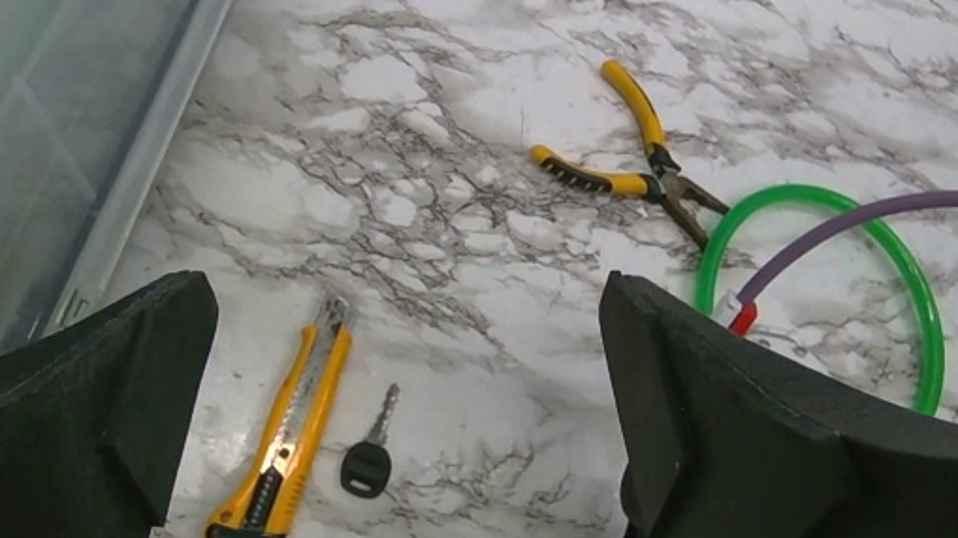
Should the TCP slide left or right to align with the black-headed key near 364,463? Reply in plain English. The answer is left.
Determine whether the yellow utility knife near 283,439 is within 100 millimeters of the end-effector fingertips. Write 1 for yes and 0 for no. 0
How far must you still advance to be level with the black-headed key near 364,463? A rough figure will do. Reply in plain English. Approx. 65 millimeters.
